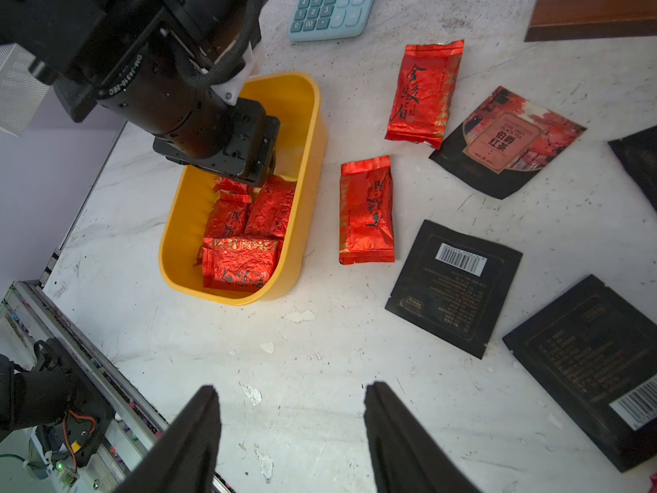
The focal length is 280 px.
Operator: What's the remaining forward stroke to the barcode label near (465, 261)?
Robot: Roughly 14.4 cm ahead of the tips.
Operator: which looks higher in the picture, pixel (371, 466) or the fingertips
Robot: The fingertips are higher in the picture.
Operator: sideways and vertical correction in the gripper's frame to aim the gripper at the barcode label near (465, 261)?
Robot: The sideways and vertical offset from the gripper's axis to the barcode label near (465, 261) is 15.0 cm right and 3.3 cm down.
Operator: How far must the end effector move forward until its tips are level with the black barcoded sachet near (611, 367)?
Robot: 7.0 cm in the pointing direction.
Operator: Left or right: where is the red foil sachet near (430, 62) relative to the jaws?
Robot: Right.
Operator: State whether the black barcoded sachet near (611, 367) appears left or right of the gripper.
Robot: For the black barcoded sachet near (611, 367), it's right.
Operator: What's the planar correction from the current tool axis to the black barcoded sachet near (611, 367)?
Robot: You'd move 21.6 cm right and 6.6 cm down.
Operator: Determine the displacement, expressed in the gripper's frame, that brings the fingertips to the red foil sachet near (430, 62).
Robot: You'd move 13.6 cm right, 11.3 cm up and 25.6 cm forward.
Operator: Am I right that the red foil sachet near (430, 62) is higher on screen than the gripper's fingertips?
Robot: Yes.
